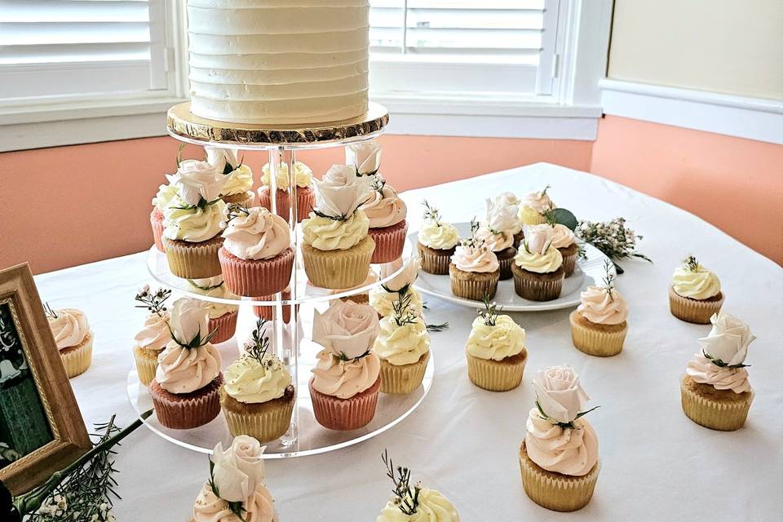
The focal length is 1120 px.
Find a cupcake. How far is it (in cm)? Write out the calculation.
Position in the image: (559, 443)
Endpoints: (557, 366), (560, 510)
Apparent span = sqrt((560 - 557)^2 + (510 - 366)^2) = 144 px
True span: about 12.0 cm
Depth = focal length * true span / apparent span = 1120 * 12.0 / 144 = 93.3 cm
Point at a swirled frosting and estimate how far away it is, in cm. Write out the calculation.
Position in the image: (561, 445)
Endpoints: (527, 432), (597, 459)
Apparent span = sqrt((597 - 527)^2 + (459 - 432)^2) = 75 px
True span: about 6.3 cm
Depth = focal length * true span / apparent span = 1120 * 6.3 / 75 = 94.1 cm
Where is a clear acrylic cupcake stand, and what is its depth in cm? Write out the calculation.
Position in the image: (298, 298)
Endpoints: (272, 130), (289, 455)
Apparent span = sqrt((289 - 272)^2 + (455 - 130)^2) = 325 px
True span: about 29.6 cm
Depth = focal length * true span / apparent span = 1120 * 29.6 / 325 = 102.0 cm
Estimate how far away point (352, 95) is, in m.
0.987
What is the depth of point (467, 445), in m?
1.017
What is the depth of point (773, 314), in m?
1.305
